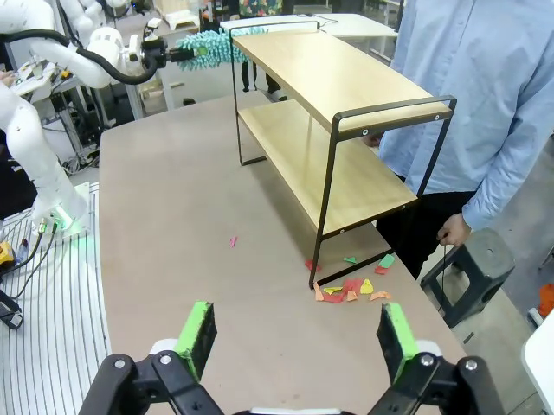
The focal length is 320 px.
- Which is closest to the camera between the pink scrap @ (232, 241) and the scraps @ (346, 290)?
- The scraps
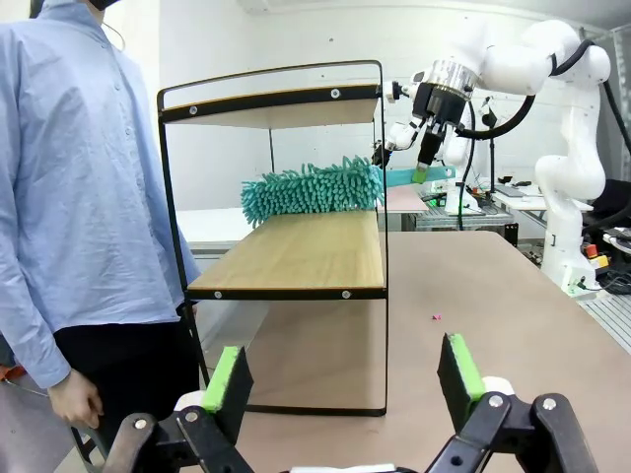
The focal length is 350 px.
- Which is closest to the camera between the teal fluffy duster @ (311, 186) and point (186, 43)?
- The teal fluffy duster @ (311, 186)
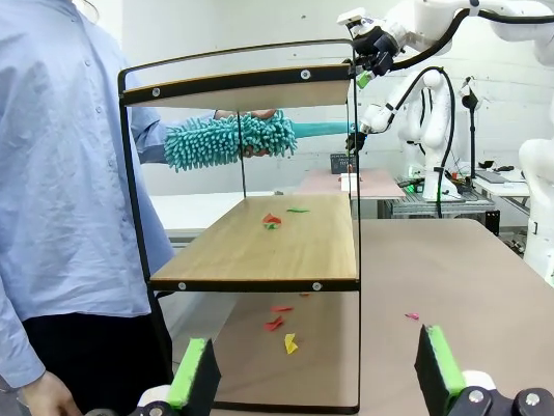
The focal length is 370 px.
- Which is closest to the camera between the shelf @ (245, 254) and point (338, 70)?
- Point (338, 70)
